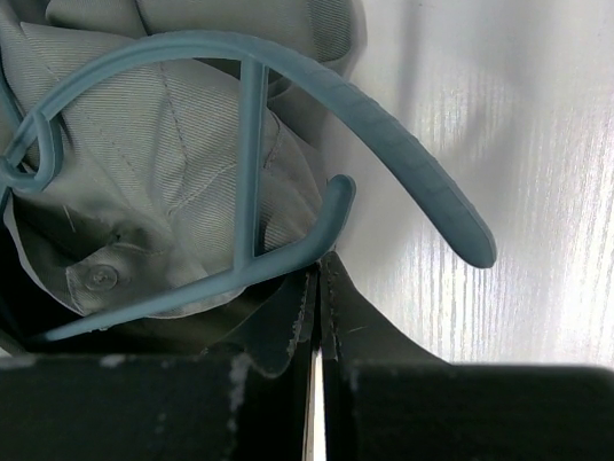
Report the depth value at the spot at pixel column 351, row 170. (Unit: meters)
Depth: 0.220 m.
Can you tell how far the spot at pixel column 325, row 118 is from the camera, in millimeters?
Roughly 219 mm from the viewpoint.
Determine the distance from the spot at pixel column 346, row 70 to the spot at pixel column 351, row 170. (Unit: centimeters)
Around 4.7 cm, point to point.
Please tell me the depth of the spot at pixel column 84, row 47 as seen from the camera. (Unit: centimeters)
22.5 cm from the camera.
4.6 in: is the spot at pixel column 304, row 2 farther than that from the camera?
Yes
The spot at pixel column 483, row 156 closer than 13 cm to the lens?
No
